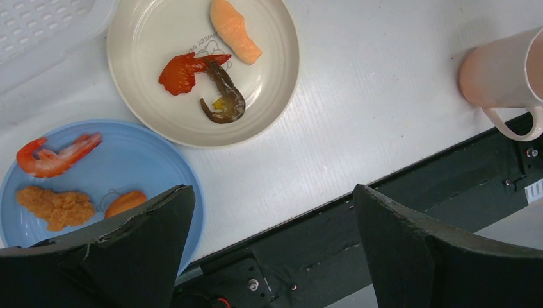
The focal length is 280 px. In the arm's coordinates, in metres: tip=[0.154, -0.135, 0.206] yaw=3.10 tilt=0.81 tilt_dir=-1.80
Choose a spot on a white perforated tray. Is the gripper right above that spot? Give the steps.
White perforated tray: pixel (46, 25)
Where the gripper would land: (243, 158)
Error right in the image: about -0.202 m
Error up in the image: about 0.138 m
Image right, in the arm's axes = (cos(yaw), sin(yaw)) = (cos(3.10), sin(3.10)) = (-0.999, 0.042)
Image up, in the arm's axes = (-sin(yaw), cos(yaw)) = (-0.042, -0.999)
Move = error right * image right + error up * image up = -0.202 * (-0.999, 0.042) + 0.138 * (-0.042, -0.999) = (0.196, -0.146) m
Target = tip + move = (0.154, -0.135) + (0.196, -0.146) = (0.350, -0.281) m
Distance to move = sqrt(0.196^2 + (-0.146)^2) = 0.244 m
Lined up (within 0.02 m)? 0.244 >= 0.02, so no
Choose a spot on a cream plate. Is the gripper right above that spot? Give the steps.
Cream plate: pixel (161, 29)
Where the gripper would land: (243, 158)
Error right in the image: about -0.090 m
Error up in the image: about 0.141 m
Image right, in the arm's axes = (cos(yaw), sin(yaw)) = (cos(3.10), sin(3.10)) = (-0.999, 0.042)
Image up, in the arm's axes = (-sin(yaw), cos(yaw)) = (-0.042, -0.999)
Move = error right * image right + error up * image up = -0.090 * (-0.999, 0.042) + 0.141 * (-0.042, -0.999) = (0.084, -0.145) m
Target = tip + move = (0.154, -0.135) + (0.084, -0.145) = (0.238, -0.280) m
Distance to move = sqrt(0.084^2 + (-0.145)^2) = 0.168 m
Lined up (within 0.02 m)? 0.168 >= 0.02, so no
